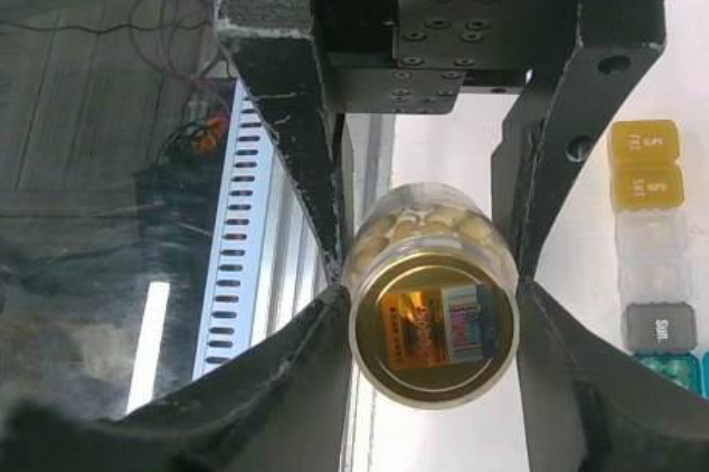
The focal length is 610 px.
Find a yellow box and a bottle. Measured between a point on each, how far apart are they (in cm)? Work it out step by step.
Yellow box: at (641, 142), depth ≈ 38.0 cm
Bottle: at (430, 274), depth ≈ 14.1 cm
Offset across the image ≈ 14.3 cm
Depth offset = 38.0 - 14.1 = 23.9 cm
Distance = √(offset across the image² + depth offset²) = √(14.3² + 23.9²) = 27.9 cm
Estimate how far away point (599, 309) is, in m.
0.380
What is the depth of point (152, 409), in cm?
7.4
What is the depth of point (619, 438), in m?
0.065
